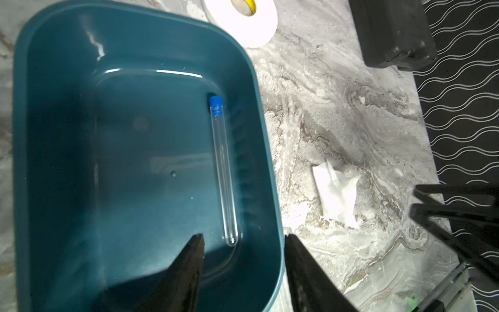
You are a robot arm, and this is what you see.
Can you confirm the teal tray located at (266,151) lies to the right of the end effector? Yes
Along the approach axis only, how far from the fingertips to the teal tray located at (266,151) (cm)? Approx. 8.4 cm
